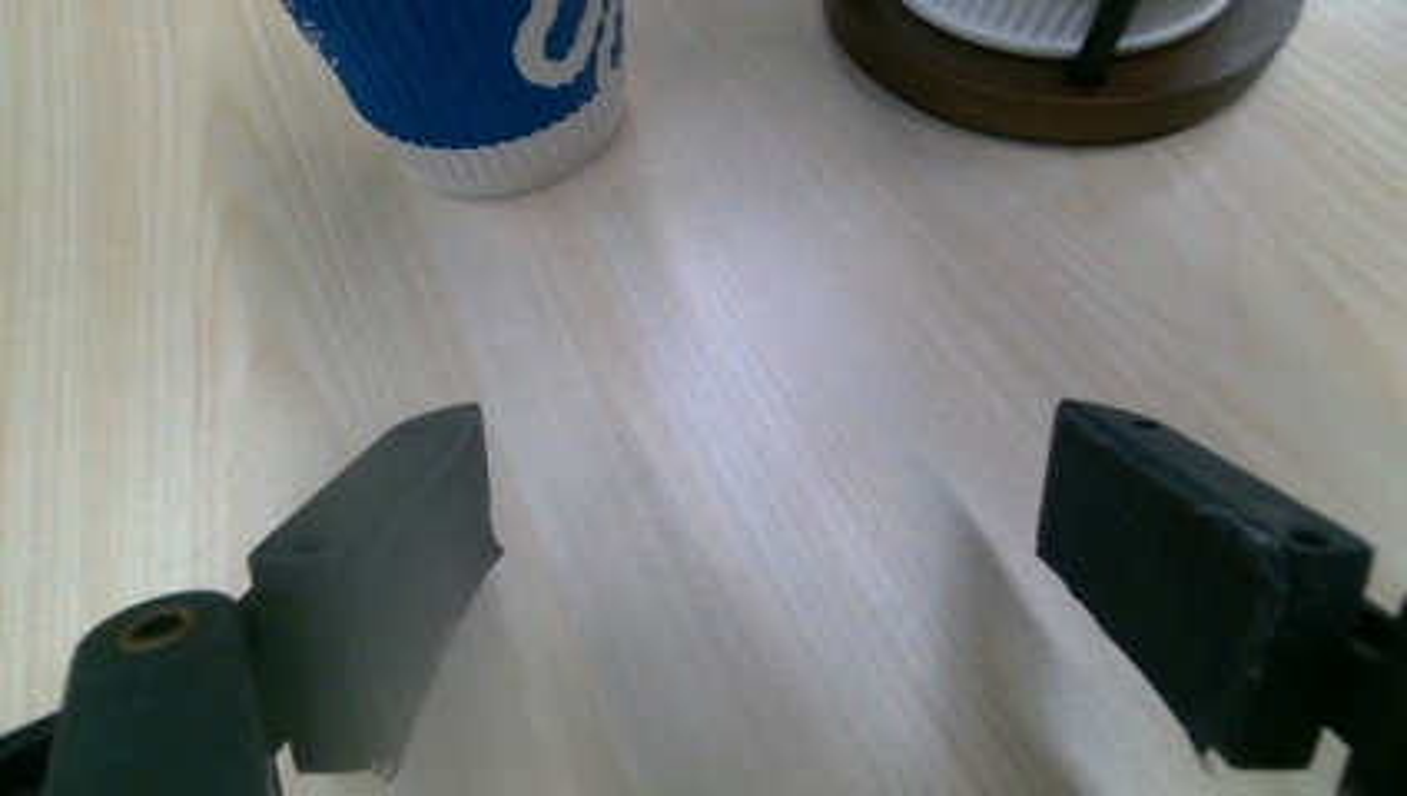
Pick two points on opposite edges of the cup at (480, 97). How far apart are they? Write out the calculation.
Physical span ~ 5.4 cm
Endpoints: (350, 97), (622, 97)
Span in the image = 622 - 350 = 272 px
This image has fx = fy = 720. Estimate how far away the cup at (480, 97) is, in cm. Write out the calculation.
Distance from the camera = focal length * physical span / span in the image = 720 * 5.4 / 272 = 14.3 cm
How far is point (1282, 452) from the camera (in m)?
0.121
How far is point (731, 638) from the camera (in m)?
0.112
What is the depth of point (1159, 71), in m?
0.149
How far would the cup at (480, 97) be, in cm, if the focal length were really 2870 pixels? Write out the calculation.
Distance from the camera = focal length * physical span / span in the image = 2870 * 5.4 / 272 = 57.0 cm
